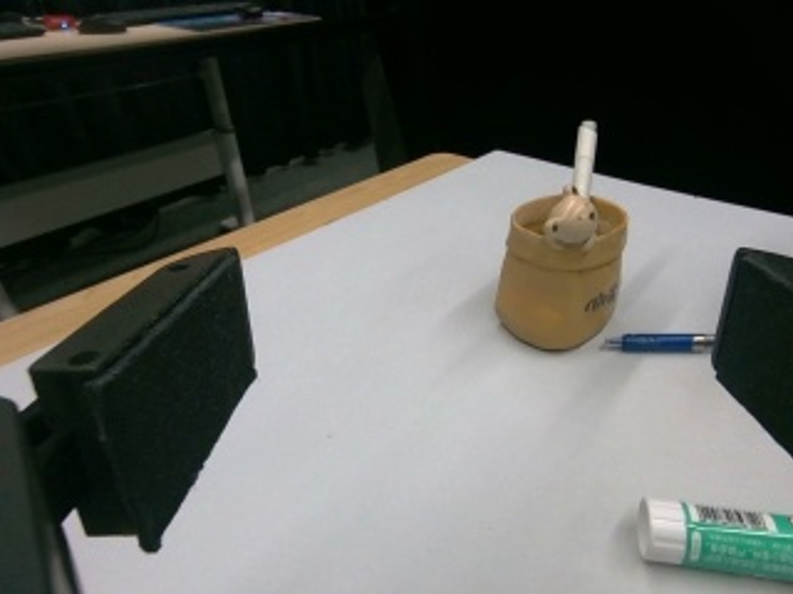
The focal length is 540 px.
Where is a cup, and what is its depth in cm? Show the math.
Location: (558, 283)
Opposite edges: (504, 261), (621, 282)
Apparent size = √((621 - 504)² + (282 - 261)²) = 119 px
True size ≈ 7.6 cm
Distance = focal length × true size / apparent size = 540 × 7.6 / 119 = 34.5 cm
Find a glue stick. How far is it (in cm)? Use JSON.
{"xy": [774, 548], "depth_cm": 20.7}
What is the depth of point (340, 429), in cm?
29.5
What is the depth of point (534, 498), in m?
0.255
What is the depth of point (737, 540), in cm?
20.9
